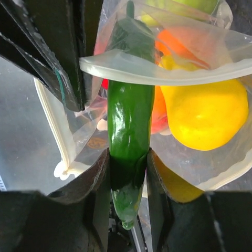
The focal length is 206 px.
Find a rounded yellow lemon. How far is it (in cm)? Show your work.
Pixel: (204, 112)
Opposite edges: (168, 120), (247, 112)
Apparent size = √((247 − 168)² + (120 − 112)²) = 79 px
True size ≈ 6.2 cm
Distance = focal length × true size ÷ apparent size = 206 × 6.2 ÷ 79 = 16.2 cm
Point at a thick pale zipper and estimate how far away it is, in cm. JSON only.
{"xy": [175, 73], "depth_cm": 10.3}
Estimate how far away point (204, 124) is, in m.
0.156
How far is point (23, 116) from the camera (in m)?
0.507
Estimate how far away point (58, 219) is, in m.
0.045
